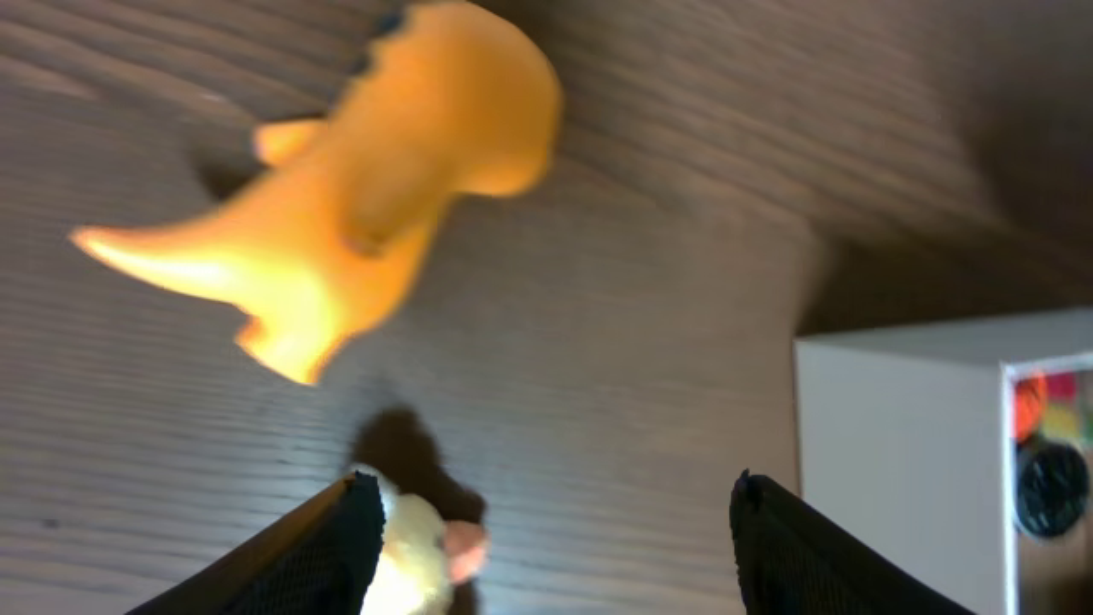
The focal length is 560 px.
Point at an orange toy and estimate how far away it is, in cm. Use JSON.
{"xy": [438, 128], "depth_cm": 16.9}
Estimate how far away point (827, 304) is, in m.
0.273
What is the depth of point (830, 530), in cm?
7.2
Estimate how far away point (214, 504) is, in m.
0.212
